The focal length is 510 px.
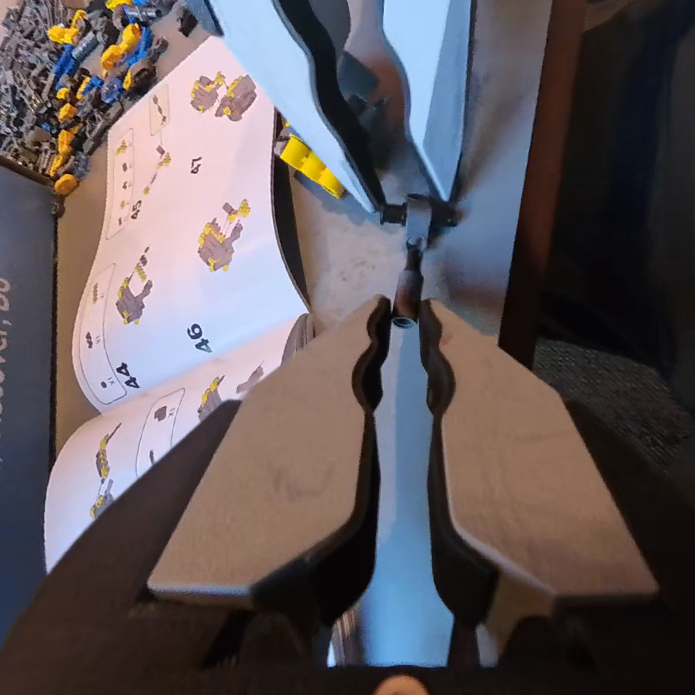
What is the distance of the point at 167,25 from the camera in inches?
12.43

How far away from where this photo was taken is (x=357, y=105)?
0.181 meters

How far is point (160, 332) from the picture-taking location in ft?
0.735

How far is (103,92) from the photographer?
0.327 meters

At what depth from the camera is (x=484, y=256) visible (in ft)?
0.503

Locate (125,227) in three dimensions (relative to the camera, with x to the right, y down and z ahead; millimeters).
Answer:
(-110, -61, 278)

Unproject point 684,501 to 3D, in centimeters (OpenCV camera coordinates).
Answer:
(5.0, 2.3, 7.0)

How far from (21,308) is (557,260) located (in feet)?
0.957

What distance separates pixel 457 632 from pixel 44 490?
215mm

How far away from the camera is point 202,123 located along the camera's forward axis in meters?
0.264

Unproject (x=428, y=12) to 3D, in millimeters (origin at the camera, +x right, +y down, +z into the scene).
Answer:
(20, -79, 121)

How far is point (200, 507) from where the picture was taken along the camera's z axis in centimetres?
7.8

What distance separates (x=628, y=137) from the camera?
23.8 centimetres

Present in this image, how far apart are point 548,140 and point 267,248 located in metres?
0.104

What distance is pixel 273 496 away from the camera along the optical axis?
0.078 metres
